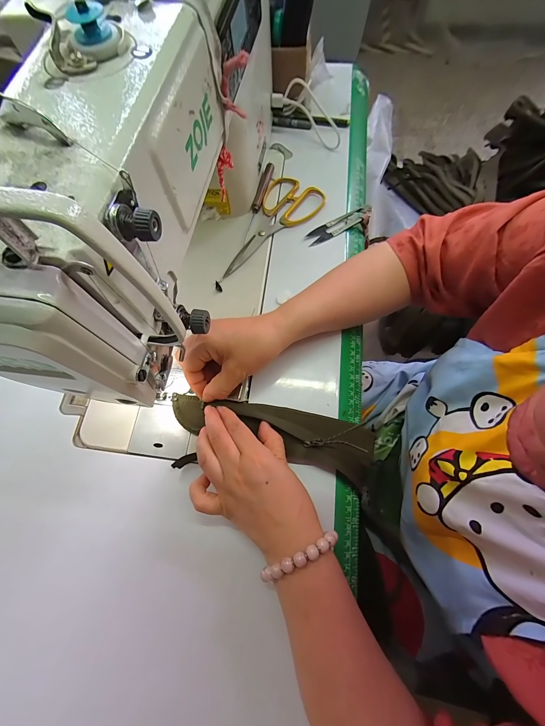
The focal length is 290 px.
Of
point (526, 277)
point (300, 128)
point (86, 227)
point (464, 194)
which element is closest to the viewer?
point (86, 227)

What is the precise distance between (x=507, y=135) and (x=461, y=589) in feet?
3.482

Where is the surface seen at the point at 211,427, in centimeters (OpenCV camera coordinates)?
(-5.9, 6.3, 27.4)

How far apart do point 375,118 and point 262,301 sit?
0.674m

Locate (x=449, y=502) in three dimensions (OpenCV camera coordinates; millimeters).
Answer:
(156, 124, 255)

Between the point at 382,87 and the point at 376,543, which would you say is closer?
the point at 376,543

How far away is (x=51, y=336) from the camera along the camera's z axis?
122 mm

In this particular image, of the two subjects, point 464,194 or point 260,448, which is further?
point 464,194

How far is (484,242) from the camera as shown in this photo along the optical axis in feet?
0.849

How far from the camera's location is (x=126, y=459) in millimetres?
300

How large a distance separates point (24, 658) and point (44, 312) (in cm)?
33.9

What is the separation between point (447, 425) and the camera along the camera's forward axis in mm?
285

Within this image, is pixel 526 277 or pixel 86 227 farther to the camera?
pixel 526 277

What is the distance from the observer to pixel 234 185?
38.0 cm

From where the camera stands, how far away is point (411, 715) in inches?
7.78

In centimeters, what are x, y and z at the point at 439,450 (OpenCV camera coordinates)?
(15.5, 8.3, 27.1)

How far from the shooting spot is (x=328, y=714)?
0.189 m

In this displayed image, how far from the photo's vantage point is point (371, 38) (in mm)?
1733

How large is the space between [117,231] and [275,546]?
0.799ft

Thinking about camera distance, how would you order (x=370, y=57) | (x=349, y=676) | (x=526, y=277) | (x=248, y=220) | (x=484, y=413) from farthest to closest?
(x=370, y=57), (x=248, y=220), (x=484, y=413), (x=526, y=277), (x=349, y=676)

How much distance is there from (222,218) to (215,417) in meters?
0.285

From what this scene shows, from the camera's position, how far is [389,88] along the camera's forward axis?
2.010 m

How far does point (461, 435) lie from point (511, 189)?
849 mm
